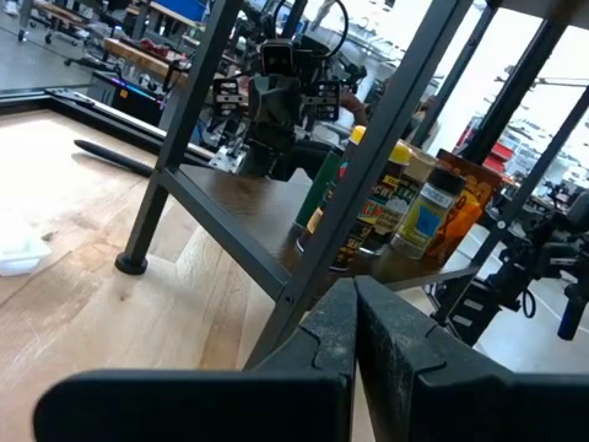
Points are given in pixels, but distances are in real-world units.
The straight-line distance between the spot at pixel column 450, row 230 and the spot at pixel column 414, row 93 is 27 centimetres.
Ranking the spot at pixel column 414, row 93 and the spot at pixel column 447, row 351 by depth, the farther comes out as the spot at pixel column 414, row 93.
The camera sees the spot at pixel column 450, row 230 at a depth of 47 centimetres.
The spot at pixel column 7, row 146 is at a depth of 52 centimetres.
